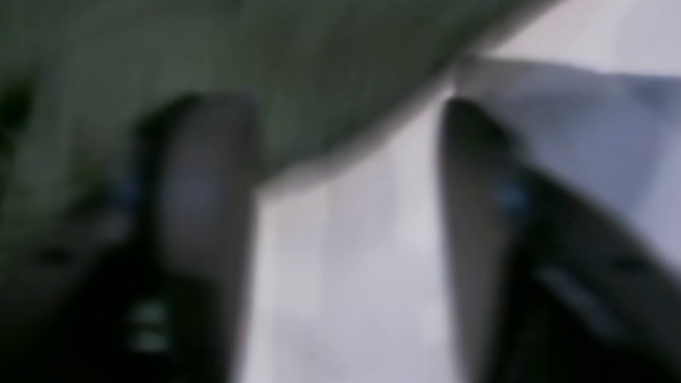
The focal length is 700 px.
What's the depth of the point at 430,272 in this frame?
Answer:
approx. 19cm
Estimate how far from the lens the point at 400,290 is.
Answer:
approx. 20cm
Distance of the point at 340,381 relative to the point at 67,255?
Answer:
approx. 17cm
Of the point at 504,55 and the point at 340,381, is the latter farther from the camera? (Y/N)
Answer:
Y
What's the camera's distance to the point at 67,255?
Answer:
approx. 8cm
